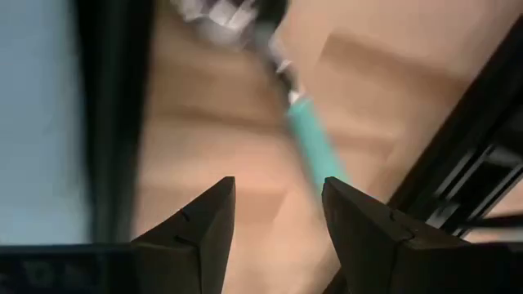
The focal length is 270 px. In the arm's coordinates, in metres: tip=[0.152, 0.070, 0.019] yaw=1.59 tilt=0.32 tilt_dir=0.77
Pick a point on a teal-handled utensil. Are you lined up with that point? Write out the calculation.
Teal-handled utensil: at (315, 155)
Spot straight below the gripper: (268, 150)
Offset right in the picture ≈ 0.024 m
Offset up in the picture ≈ -0.003 m
Picture right, in the arm's axes = (cos(yaw), sin(yaw)) = (cos(1.59), sin(1.59)) = (-0.019, 1.000)
Picture up, in the arm's axes = (-sin(yaw), cos(yaw)) = (-1.000, -0.019)
Move = offset right × picture right + offset up × picture up = 0.024 × (-0.019, 1.000) + (-0.003) × (-1.000, -0.019) = (0.003, 0.024) m
Goal = tip + move = (0.152, 0.070) + (0.003, 0.024) = (0.155, 0.094) m
Length of the move = √(0.003² + 0.024²) = 0.024 m
Lined up (within 0.02 m)? 0.024 ≥ 0.02, so no
